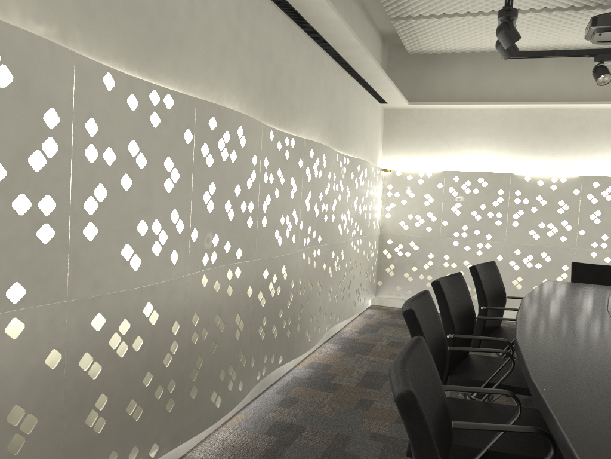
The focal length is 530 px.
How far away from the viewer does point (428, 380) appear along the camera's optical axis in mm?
1166

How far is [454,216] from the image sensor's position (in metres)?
5.09

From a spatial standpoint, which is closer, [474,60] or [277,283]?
[277,283]

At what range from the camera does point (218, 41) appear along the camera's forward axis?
2166 mm

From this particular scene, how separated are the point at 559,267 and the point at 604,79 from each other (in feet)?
6.63

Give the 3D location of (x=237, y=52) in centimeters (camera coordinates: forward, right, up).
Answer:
(233, -30, 78)

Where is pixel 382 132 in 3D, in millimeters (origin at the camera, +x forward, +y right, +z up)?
(5386, 780, 987)

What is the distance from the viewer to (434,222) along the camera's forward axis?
5151 millimetres

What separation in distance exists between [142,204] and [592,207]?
4.30 meters

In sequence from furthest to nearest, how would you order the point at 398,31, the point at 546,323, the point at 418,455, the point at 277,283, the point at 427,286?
the point at 427,286 > the point at 398,31 > the point at 277,283 > the point at 546,323 > the point at 418,455

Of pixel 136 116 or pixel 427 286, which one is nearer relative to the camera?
pixel 136 116

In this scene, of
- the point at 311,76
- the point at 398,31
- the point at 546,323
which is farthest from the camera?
the point at 398,31

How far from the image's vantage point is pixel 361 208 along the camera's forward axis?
4.53 meters

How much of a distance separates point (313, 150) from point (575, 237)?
2.90m

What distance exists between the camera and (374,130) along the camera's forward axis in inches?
198

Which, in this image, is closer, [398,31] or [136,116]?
[136,116]

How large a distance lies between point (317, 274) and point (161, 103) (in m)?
1.96

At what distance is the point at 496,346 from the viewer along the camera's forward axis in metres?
2.80

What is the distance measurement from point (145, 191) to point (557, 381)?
129cm

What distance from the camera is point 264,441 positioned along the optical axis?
2313 mm

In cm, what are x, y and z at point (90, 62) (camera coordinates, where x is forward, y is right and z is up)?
(143, -58, 45)

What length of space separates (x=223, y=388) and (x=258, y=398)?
56 centimetres

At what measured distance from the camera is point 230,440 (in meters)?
2.30
